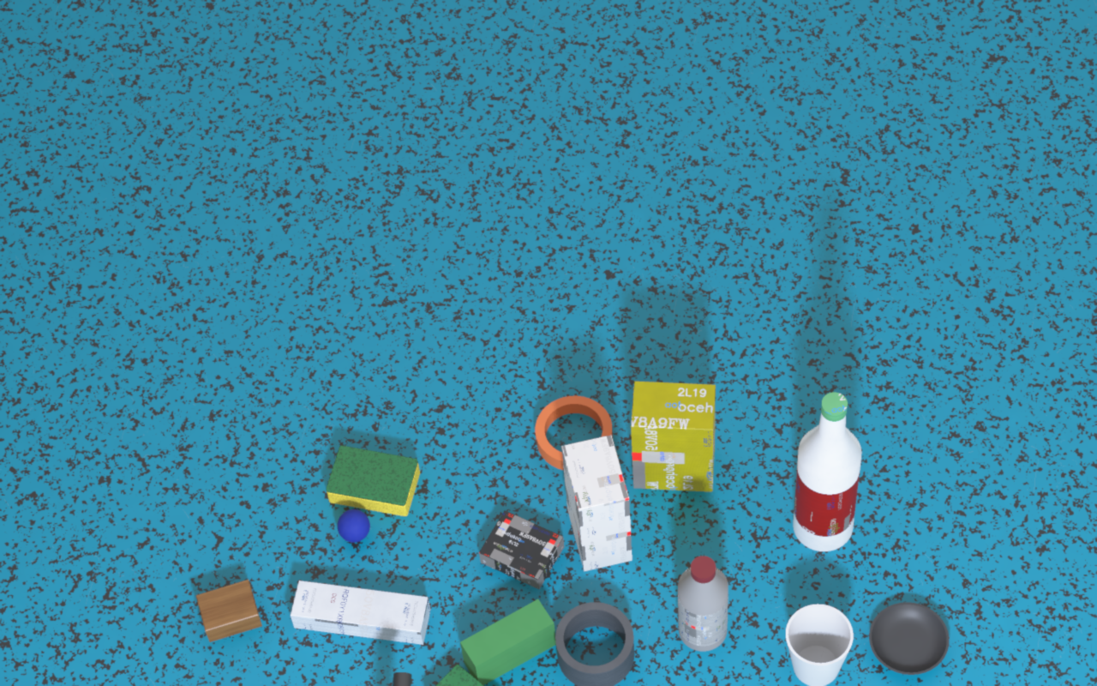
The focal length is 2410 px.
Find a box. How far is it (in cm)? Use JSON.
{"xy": [673, 436], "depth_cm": 298.4}
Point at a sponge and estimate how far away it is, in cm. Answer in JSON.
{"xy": [373, 480], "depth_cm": 309.3}
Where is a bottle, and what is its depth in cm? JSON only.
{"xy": [703, 605], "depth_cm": 287.7}
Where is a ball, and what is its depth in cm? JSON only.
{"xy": [353, 526], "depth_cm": 305.3}
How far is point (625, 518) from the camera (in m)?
2.952
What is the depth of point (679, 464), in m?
3.043
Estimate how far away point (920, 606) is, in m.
2.976
